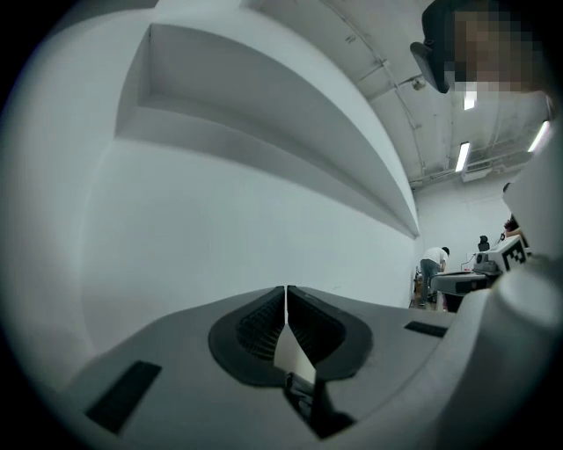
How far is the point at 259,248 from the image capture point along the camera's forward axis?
24.3 cm

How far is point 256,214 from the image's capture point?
0.825 feet

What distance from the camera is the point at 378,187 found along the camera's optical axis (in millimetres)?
592

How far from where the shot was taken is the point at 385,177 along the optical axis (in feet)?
1.63

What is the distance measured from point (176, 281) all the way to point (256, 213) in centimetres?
17.8

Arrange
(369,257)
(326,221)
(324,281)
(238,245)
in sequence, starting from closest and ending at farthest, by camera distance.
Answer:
(238,245), (324,281), (326,221), (369,257)

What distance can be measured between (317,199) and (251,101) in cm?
29.6

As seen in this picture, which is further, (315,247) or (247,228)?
(315,247)

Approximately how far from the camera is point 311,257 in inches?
12.53

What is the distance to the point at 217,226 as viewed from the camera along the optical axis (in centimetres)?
20.6

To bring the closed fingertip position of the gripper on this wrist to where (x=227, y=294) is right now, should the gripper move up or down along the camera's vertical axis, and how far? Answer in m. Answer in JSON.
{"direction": "down", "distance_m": 0.065}

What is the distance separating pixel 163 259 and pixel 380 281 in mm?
897

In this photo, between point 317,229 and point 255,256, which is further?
point 317,229

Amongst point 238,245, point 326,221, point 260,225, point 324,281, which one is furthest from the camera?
point 326,221

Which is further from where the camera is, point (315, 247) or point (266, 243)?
point (315, 247)

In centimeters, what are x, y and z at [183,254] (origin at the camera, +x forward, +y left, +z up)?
(16.8, 14.8, -4.6)

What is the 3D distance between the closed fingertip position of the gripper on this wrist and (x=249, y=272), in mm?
136

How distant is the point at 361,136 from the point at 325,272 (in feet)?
1.32

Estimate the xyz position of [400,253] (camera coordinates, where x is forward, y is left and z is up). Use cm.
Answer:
(108.3, -121.2, -31.1)

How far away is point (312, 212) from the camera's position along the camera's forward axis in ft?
1.14

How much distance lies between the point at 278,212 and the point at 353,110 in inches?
14.79

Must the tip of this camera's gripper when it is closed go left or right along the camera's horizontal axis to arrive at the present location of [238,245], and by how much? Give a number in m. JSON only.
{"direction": "left", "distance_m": 0.084}

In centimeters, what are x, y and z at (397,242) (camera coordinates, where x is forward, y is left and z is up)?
(101.0, -107.0, -17.6)

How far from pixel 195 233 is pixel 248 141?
0.736 feet

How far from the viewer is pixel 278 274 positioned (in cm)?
25.7

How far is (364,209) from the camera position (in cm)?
57.5

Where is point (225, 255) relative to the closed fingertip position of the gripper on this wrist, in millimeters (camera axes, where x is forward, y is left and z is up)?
(96, 102, 1)
